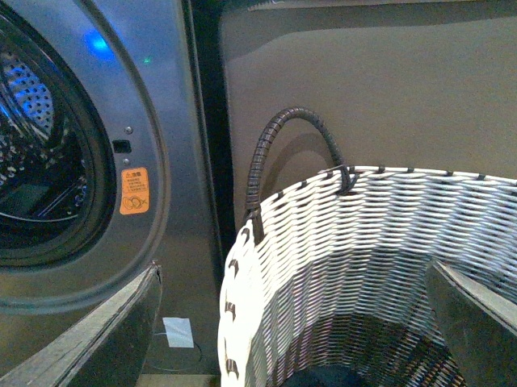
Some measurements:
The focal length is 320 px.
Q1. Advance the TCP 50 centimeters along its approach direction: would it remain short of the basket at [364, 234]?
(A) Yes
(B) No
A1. B

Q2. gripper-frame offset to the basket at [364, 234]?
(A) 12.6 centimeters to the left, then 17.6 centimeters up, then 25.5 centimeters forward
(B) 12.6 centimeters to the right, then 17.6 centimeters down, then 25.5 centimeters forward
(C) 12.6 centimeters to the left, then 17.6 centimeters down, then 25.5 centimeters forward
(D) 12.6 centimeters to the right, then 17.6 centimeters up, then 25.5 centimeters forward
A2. B

